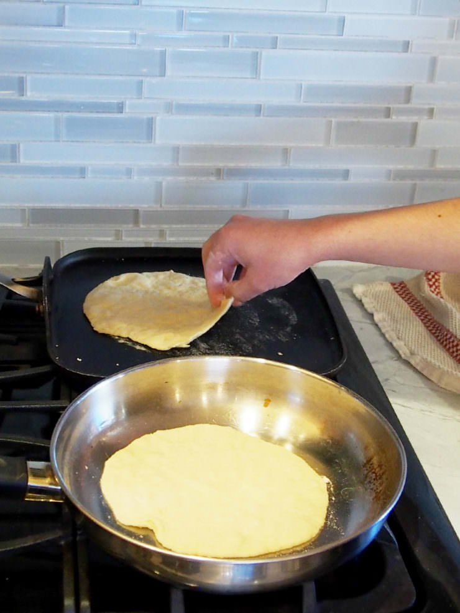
<question>Depth reading at the flour tortilla in pan at x=214, y=491?</question>
<answer>895 mm</answer>
<question>is the frying pan rim at x=214, y=559 more distant from the lens than the black griddle at x=229, y=337
True or false?</question>
<answer>false</answer>
<question>how far between the black griddle at x=229, y=337 and the spot at x=457, y=338</question>
<answer>235 mm</answer>
<question>How far from the camera would you say the spot at x=133, y=104 is?</question>
<answer>1214 mm</answer>
<question>What is the distance between the camera and the spot at x=105, y=131?</question>
<answer>1223 mm</answer>
<question>The spot at x=183, y=281 is how far from the camera?</question>
<answer>1214 mm</answer>
